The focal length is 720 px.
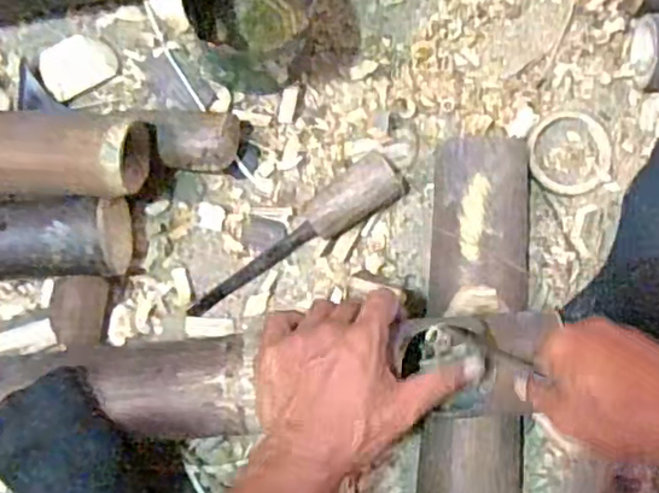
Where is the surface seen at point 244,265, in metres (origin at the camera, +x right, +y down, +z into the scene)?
(-0.071, 0.016, 0.623)

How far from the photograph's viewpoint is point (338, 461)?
46.3cm

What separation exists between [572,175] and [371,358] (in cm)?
26.5

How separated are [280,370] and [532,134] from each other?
300 mm

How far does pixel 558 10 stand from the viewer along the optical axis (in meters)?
0.63

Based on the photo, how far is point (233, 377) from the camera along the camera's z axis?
52.4cm

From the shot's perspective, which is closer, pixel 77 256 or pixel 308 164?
pixel 77 256

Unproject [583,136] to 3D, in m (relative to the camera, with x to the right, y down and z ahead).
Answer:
(0.224, -0.096, 0.616)

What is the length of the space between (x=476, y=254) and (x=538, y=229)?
8.6 centimetres

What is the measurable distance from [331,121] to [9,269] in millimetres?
282

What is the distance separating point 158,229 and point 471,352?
28.8cm

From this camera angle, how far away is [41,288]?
0.62m

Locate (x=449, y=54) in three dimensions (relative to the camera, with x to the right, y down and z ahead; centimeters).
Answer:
(10.6, -16.9, 62.2)

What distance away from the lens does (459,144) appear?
58.0 centimetres

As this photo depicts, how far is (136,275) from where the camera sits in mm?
621

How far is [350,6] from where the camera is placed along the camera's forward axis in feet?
2.09

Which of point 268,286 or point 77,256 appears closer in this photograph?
point 77,256

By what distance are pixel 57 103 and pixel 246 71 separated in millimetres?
165

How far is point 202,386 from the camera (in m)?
0.53

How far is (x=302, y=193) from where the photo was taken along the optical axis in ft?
2.06
